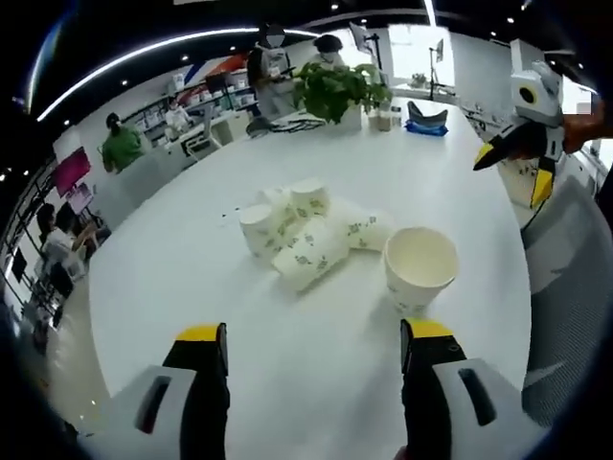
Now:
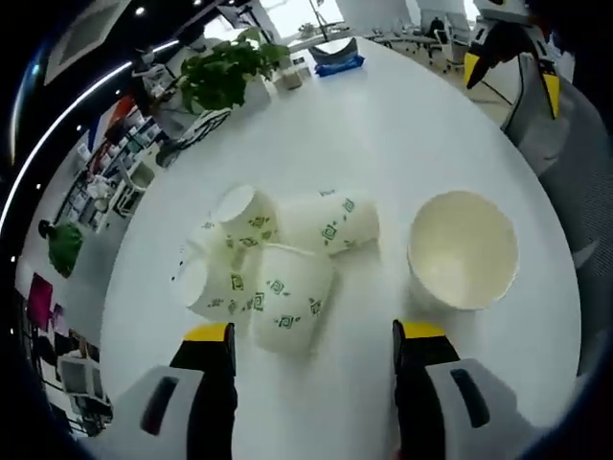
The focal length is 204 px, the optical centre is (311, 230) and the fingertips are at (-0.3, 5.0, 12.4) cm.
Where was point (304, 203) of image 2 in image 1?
[348, 206]
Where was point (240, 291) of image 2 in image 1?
[280, 237]
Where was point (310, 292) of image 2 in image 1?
[326, 252]
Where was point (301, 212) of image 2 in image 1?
[344, 209]
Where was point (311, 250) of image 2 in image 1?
[338, 233]
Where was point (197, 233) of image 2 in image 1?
[269, 191]
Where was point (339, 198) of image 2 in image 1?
[370, 213]
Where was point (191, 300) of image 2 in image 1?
[249, 221]
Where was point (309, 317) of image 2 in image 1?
[316, 267]
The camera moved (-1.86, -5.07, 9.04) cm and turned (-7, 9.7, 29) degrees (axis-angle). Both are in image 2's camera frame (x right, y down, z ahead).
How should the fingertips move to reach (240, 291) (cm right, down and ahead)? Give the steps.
In image 1: (280, 237)
Lens distortion: too large to triangulate
Estimated depth ~ 18.1 cm
Right of the camera ~ -6.8 cm
Down from the camera ~ 5.8 cm
From the fingertips = (right, down, depth) - fingertips = (-6.8, 5.8, 18.1) - (-0.3, 5.0, 12.4) = (-6.5, 0.8, 5.7) cm
Is that point where the fingertips would close? no
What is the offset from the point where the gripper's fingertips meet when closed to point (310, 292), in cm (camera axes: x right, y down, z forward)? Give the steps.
In image 1: (326, 252)
Lens distortion: small
With the camera's turn undone = (326, 252) rotated by (7, -9.7, -29) degrees = (295, 227)
Parallax in y = 227 - 292 = -65 px
Pixels from centre = 227 - 230 = -3 px
Depth = (focal length * move down - pixels from centre * move ahead) / parallax = (204 * (-5.07) - (-3) * 9.04) / (-65) = (-1034.28 - (-27.12)) / (-65) = -1007.16 / (-65) = 15.5 cm
Right of the camera = (x - centre x) * depth / focal length = (310 - 311) * 15.5 / 204 = -0.1 cm
Down from the camera = (y - centre y) * depth / focal length = (292 - 230) * 15.5 / 204 = 4.7 cm
From the fingertips = (right, down, depth) - fingertips = (-0.1, 4.7, 15.5) - (-0.3, 5.0, 12.4) = (0.2, -0.3, 3.1) cm
Is that point where the fingertips would close? no
